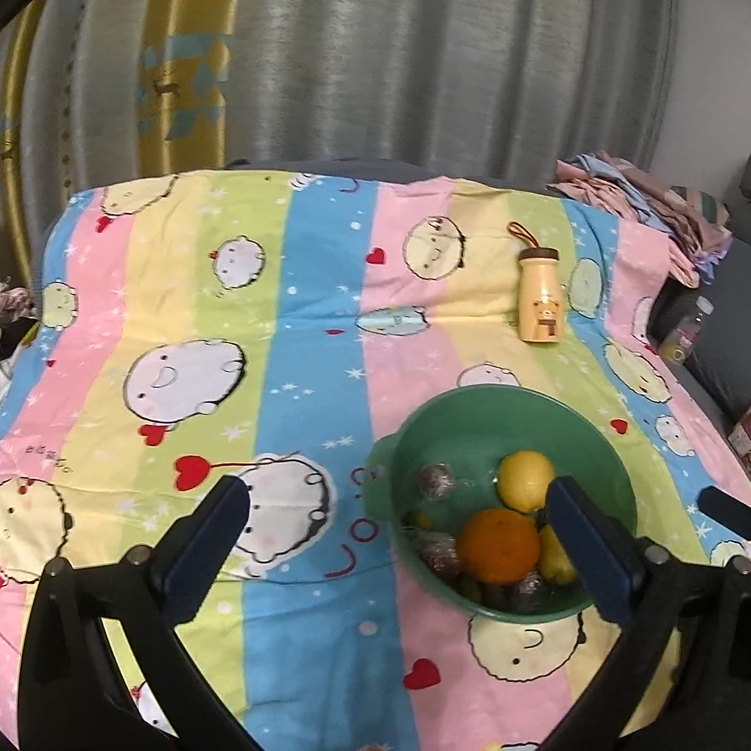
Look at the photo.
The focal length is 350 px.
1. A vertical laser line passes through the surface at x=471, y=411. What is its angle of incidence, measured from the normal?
75°.
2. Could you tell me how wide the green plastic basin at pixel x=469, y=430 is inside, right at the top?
0.20 meters.
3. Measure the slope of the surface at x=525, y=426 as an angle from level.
74°.
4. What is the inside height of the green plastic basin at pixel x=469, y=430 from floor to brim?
0.07 meters.
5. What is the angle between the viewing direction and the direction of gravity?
48°.
